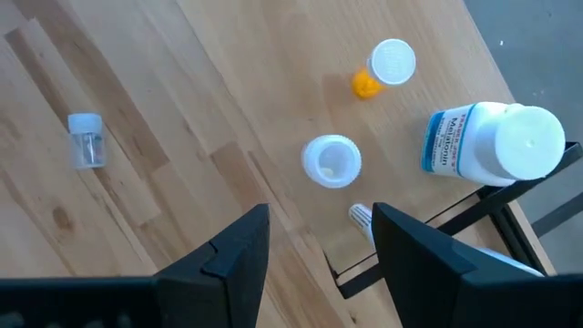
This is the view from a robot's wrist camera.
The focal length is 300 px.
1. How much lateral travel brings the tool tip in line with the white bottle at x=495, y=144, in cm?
9.3 cm right
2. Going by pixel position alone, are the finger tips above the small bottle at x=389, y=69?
no
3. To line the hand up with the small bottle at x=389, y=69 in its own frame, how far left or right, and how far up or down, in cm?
4.3 cm right; 4.7 cm up
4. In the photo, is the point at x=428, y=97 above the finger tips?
yes
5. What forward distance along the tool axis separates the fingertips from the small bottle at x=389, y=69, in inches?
3.3 in
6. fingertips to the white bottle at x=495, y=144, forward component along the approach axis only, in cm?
5.1 cm
